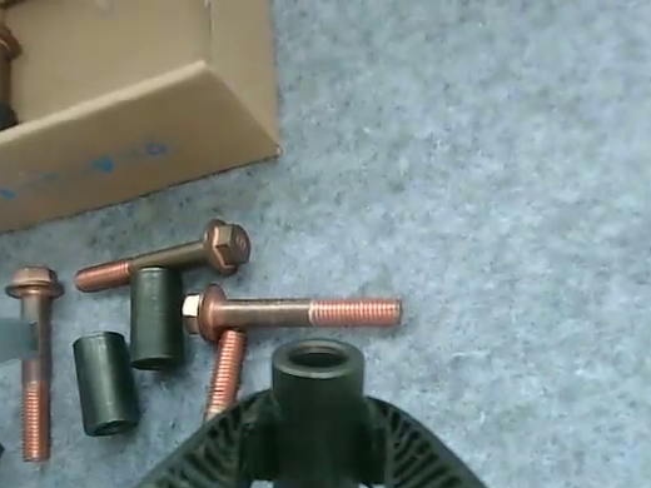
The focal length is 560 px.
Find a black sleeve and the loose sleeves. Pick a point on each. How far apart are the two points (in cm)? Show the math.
Black sleeve: at (314, 376), depth ≈ 10.2 cm
Loose sleeves: at (155, 314), depth ≈ 20.0 cm
Gap across the image ≈ 6.4 cm
Depth gap = 20.0 - 10.2 = 9.8 cm
Total distance = √(gap across the image² + depth gap²) = √(6.4² + 9.8²) = 11.7 cm
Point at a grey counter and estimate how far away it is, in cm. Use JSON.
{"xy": [538, 187], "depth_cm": 18.5}
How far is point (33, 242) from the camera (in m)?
0.25
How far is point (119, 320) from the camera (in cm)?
22.2
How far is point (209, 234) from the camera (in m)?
0.20
